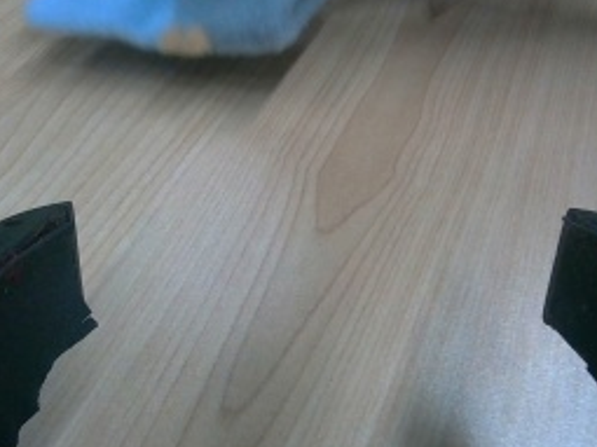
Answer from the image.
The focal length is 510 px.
Looking at this photo, what's the depth of the spot at (x=579, y=62)? Give it in metres. Round it.
0.21 m.

I'm trying to figure out if the spot at (x=85, y=223) or the spot at (x=424, y=97) is closer to the camera. Which?
The spot at (x=85, y=223).

Need to know if the spot at (x=190, y=263) is further from the camera than the spot at (x=183, y=162). Reply YES or NO.
NO.

Is the spot at (x=588, y=317) at a shallower depth than the spot at (x=307, y=207)? Reply YES or NO.
YES.

In three-dimensional space, how far apart are the spot at (x=579, y=62) and the spot at (x=190, y=263)? Give it in metres. Round it.
0.17 m.

